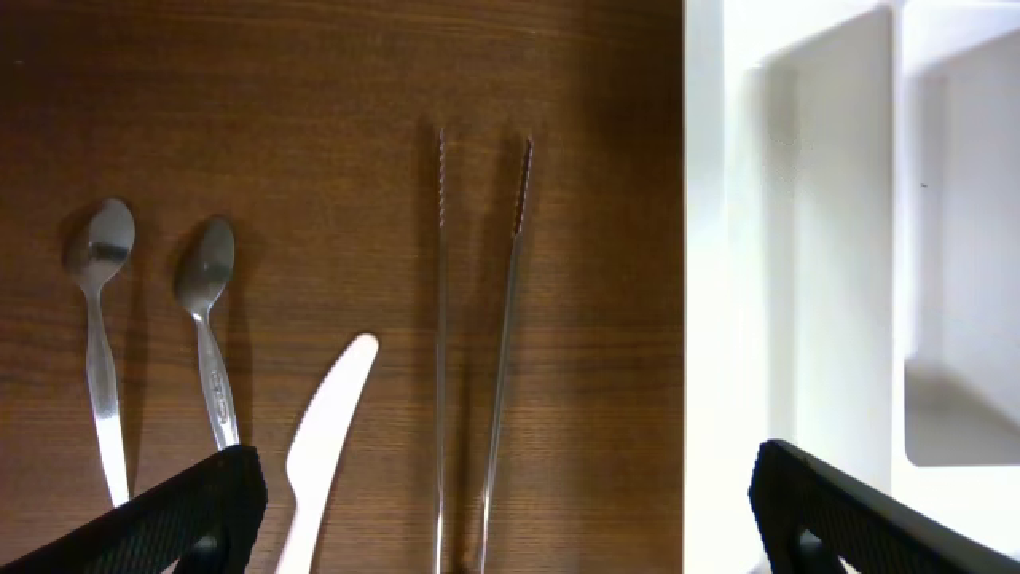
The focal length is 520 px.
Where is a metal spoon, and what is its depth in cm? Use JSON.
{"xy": [207, 263], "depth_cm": 23.3}
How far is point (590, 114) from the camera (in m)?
0.252
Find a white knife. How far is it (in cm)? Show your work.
Location: (313, 456)
Edges: (291, 443), (338, 458)
Span in pixels = √((338 − 291)² + (458 − 443)²) = 49 px
Physical span ≈ 2.2 cm
Distance = focal length × physical span ÷ span in pixels = 520 × 2.2 ÷ 49 = 23.3 cm
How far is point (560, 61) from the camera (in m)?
0.251
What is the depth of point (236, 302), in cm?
23.5
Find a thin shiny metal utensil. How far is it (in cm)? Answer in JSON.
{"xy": [101, 246], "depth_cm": 22.9}
